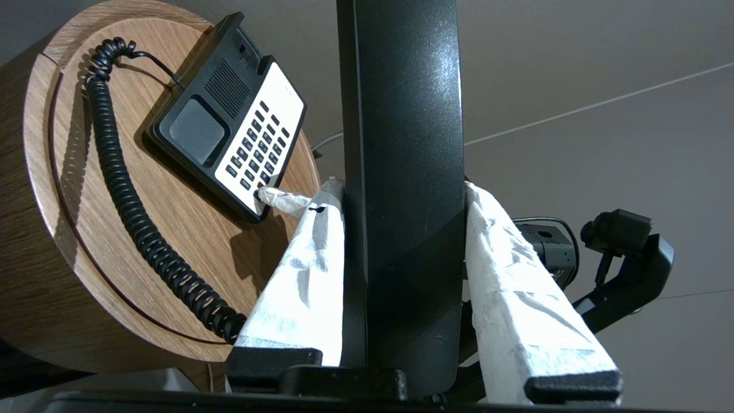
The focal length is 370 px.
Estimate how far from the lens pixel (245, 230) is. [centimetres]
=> 45.0 centimetres
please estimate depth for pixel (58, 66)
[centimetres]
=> 28.9 centimetres
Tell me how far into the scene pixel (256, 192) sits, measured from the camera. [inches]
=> 17.0 inches
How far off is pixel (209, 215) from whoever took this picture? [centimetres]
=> 40.3 centimetres
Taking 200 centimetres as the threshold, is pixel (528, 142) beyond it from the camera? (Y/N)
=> N
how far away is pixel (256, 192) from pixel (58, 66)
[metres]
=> 0.205 metres
